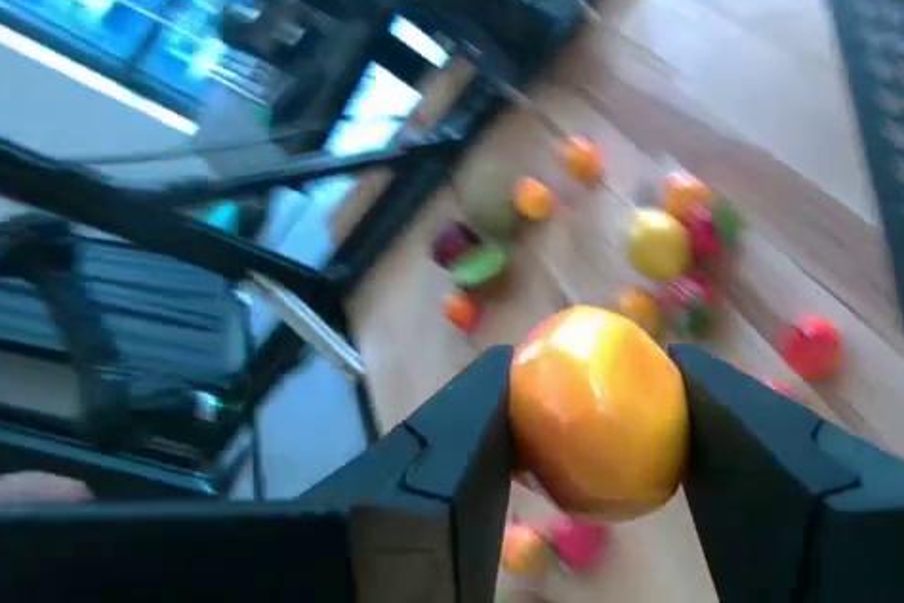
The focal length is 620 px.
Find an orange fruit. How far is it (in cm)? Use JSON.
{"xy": [599, 411], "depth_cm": 8.2}
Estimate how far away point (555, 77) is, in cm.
61.0
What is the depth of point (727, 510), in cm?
7.9
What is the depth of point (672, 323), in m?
0.40
